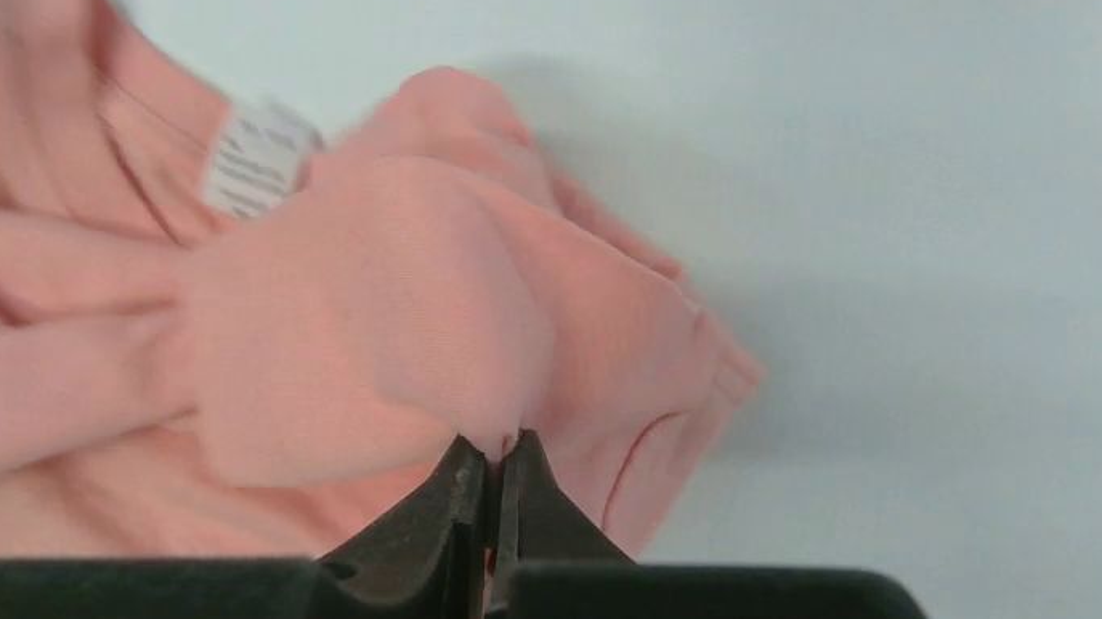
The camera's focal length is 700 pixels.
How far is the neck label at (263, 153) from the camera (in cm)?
21.9
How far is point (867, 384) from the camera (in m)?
0.236
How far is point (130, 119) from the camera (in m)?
0.216
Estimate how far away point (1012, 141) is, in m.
0.234
